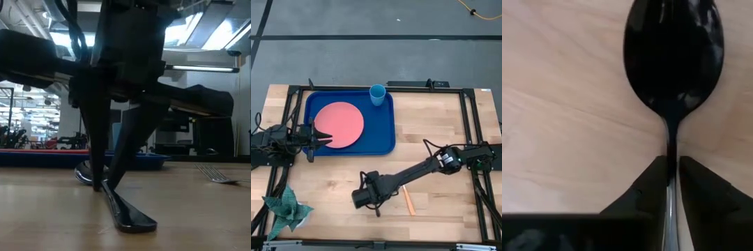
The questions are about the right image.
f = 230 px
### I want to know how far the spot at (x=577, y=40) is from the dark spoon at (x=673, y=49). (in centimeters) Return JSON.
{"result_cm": 3.9}

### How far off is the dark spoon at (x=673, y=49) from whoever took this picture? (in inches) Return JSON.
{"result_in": 3.3}

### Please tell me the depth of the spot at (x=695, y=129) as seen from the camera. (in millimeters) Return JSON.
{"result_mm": 89}

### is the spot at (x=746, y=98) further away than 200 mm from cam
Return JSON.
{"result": false}

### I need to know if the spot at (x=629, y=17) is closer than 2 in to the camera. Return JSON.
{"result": false}

